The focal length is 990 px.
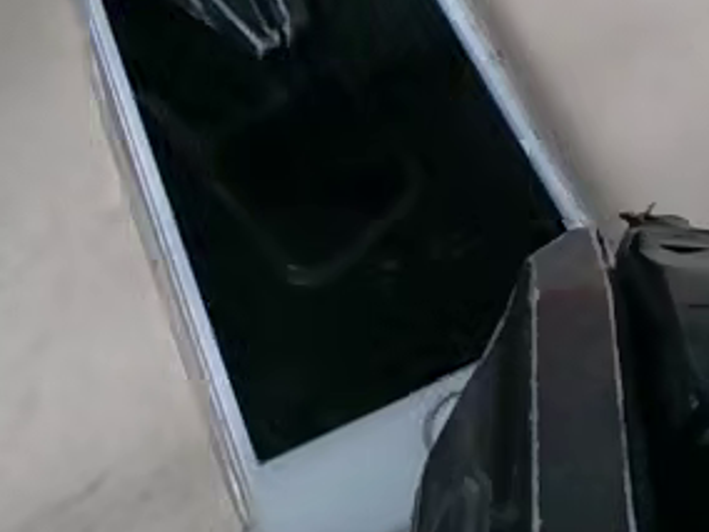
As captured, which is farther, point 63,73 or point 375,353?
point 63,73

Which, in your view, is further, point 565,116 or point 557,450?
point 565,116

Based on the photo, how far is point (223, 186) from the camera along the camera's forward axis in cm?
15.4

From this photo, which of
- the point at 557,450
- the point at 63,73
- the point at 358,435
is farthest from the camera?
the point at 63,73

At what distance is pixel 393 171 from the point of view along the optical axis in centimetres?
15.0

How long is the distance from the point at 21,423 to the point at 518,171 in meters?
0.080

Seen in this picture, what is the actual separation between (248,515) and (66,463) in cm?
2.8

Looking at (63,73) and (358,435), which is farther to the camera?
(63,73)

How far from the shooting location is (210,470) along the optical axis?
0.471ft

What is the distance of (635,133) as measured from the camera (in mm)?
152

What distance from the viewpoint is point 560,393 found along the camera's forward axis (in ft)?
0.217

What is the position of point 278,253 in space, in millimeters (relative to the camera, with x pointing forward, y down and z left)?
(149, -2, 11)

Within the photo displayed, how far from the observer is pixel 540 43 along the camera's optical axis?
0.523 ft

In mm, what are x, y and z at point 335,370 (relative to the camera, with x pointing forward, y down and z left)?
(142, 14, 2)

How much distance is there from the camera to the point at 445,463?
0.225ft

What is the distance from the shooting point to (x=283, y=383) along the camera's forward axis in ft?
0.470

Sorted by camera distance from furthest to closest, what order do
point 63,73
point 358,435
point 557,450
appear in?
point 63,73, point 358,435, point 557,450

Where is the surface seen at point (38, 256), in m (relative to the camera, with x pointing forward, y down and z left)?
(0.161, -0.002, 0.048)

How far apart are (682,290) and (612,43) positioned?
9.7 centimetres

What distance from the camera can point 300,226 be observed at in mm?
150
